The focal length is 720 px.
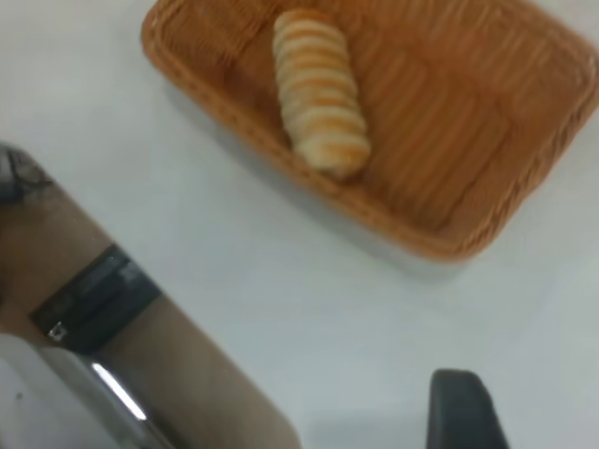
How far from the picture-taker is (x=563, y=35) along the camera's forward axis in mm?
519

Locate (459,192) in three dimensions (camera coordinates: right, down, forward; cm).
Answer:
(12.5, -2.5, 56.3)

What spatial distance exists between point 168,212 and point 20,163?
1.029 meters

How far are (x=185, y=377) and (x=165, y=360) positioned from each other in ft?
0.177

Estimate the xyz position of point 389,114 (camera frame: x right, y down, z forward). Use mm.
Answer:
(72, -88, 580)

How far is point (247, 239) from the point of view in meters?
0.571

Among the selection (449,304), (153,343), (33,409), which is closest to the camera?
(449,304)

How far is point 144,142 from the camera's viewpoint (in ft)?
1.950

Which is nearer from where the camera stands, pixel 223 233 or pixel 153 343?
pixel 223 233

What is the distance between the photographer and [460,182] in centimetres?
56.5

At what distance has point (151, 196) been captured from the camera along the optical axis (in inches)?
22.96

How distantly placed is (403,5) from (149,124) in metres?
0.227

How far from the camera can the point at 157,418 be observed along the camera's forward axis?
139.1 centimetres

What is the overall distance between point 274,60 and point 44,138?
0.205 meters

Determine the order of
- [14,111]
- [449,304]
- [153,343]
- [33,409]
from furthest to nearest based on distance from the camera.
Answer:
[153,343], [33,409], [14,111], [449,304]

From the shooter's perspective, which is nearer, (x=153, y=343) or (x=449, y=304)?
(x=449, y=304)

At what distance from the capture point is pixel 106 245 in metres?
1.501

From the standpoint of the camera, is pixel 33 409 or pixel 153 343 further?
pixel 153 343

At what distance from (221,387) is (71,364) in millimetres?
439

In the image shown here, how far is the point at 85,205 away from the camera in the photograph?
0.584 m

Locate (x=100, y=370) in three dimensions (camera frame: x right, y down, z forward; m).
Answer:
(-0.322, 0.238, 1.161)

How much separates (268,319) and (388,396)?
0.355 ft

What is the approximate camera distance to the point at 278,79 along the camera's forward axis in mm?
538
